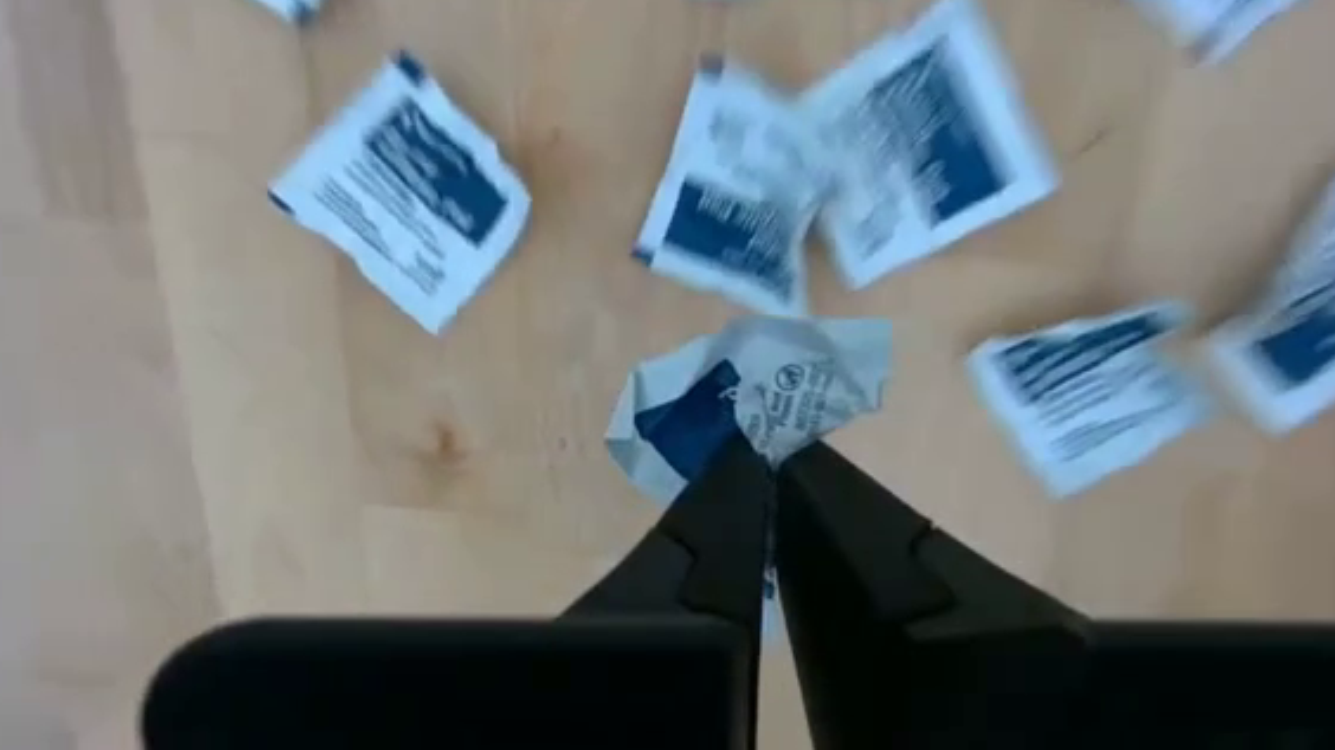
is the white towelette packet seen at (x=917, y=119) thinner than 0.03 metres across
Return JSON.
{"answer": false}
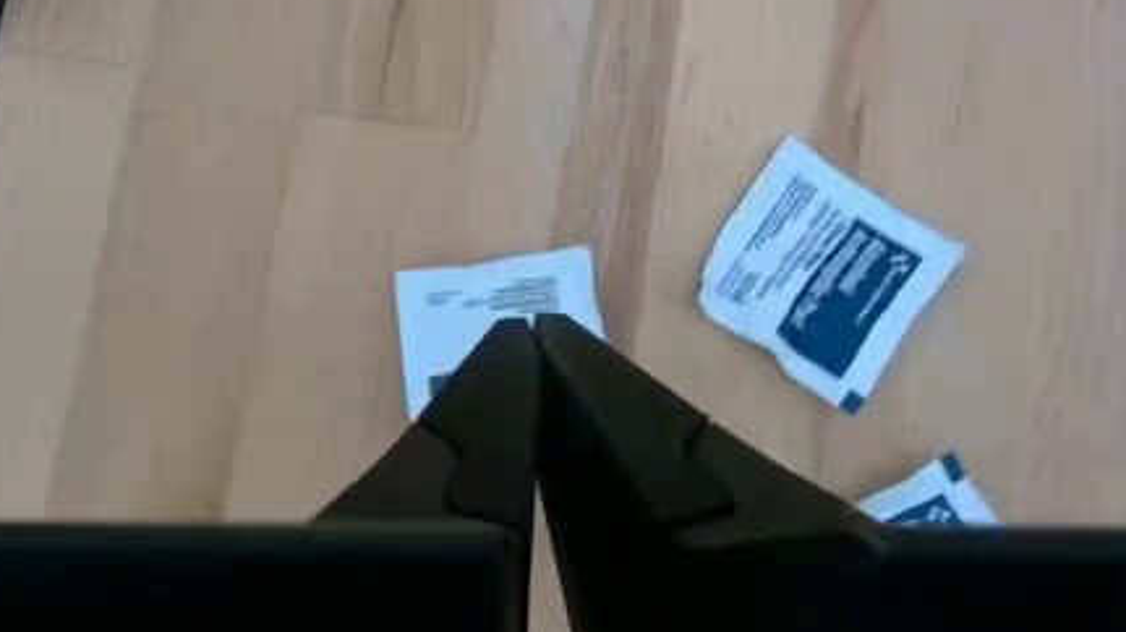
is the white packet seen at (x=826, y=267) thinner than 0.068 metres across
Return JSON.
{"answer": true}
